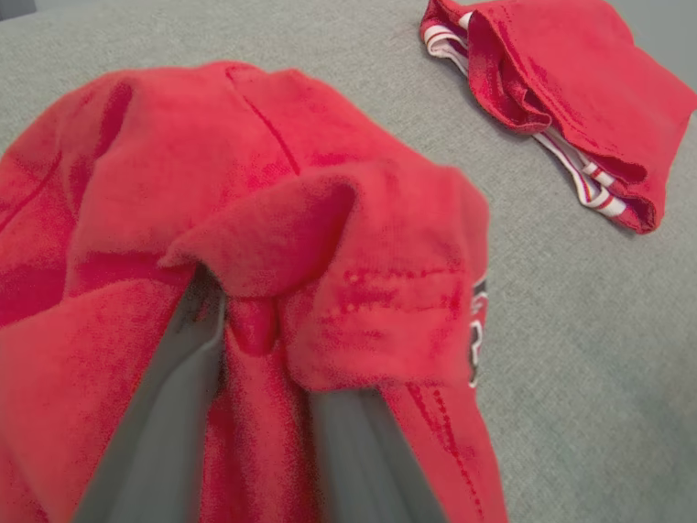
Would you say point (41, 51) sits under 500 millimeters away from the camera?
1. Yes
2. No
1.
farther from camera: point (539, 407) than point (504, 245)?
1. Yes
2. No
2.
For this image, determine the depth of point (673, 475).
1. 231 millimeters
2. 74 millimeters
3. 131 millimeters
1.
